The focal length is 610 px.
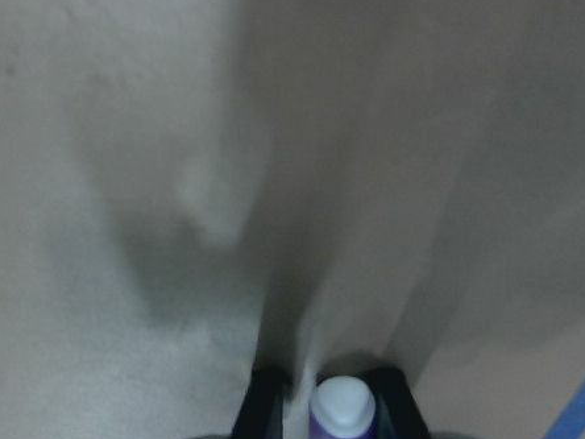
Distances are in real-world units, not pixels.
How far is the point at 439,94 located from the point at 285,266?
49 mm

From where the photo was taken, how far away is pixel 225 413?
15.9 centimetres

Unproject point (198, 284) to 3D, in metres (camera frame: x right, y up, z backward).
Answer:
(-0.021, -0.014, -0.134)

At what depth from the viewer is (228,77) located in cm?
10.8

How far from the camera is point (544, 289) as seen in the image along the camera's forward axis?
0.461ft

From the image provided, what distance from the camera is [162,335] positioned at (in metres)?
0.142

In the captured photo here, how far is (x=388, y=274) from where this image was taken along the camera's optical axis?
0.136 m

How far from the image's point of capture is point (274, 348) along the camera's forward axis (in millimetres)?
147

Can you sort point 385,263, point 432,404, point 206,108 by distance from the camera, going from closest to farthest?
1. point 206,108
2. point 385,263
3. point 432,404

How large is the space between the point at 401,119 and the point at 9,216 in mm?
80

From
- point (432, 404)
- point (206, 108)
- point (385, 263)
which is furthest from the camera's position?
point (432, 404)

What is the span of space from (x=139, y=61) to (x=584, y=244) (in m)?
0.100

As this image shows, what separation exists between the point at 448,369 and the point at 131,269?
0.081 meters

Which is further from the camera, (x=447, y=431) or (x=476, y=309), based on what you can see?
(x=447, y=431)

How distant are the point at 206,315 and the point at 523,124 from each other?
0.257 ft

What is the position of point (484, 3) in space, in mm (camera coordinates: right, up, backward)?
(33, 37, -103)

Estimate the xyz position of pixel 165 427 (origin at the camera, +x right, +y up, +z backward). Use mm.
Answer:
(-33, -54, -161)

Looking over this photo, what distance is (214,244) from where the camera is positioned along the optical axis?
129mm

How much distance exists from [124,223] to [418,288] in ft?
0.215

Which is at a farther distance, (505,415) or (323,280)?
(505,415)

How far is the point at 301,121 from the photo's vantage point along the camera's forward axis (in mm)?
113

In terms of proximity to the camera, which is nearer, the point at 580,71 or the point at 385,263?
the point at 580,71

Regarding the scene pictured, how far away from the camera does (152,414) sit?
0.517 ft
